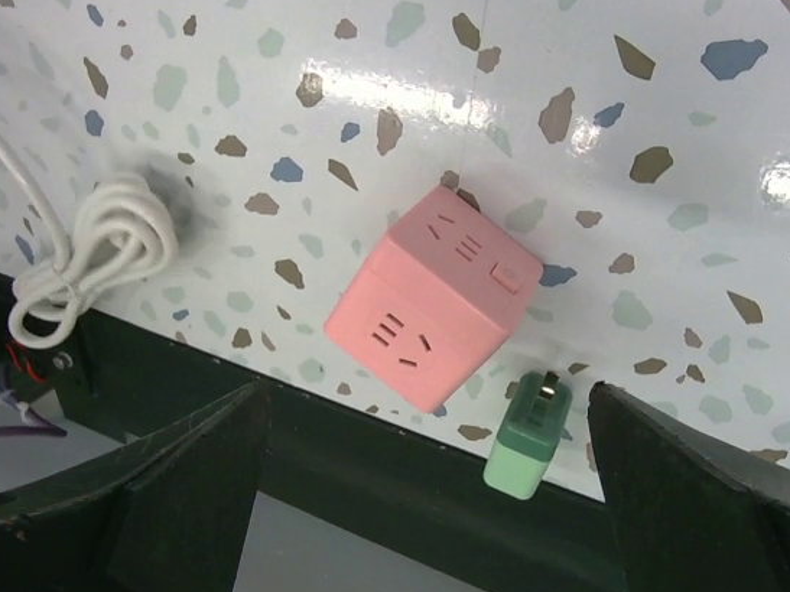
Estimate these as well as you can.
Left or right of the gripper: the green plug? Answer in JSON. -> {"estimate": "right"}
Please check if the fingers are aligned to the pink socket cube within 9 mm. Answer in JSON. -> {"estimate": false}
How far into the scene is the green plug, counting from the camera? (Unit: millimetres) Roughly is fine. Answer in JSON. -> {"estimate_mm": 249}
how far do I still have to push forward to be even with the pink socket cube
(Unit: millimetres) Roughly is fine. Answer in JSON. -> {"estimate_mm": 58}
